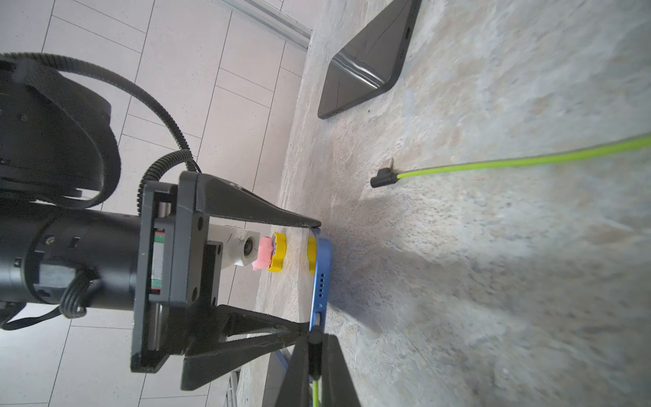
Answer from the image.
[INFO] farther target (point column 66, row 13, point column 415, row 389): Point column 66, row 13.
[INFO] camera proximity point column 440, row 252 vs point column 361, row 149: Point column 440, row 252.
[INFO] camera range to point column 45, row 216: 15 centimeters.
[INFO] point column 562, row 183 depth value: 8 centimeters.
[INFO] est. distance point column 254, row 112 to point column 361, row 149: 40 centimeters.
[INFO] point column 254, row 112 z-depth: 52 centimeters.
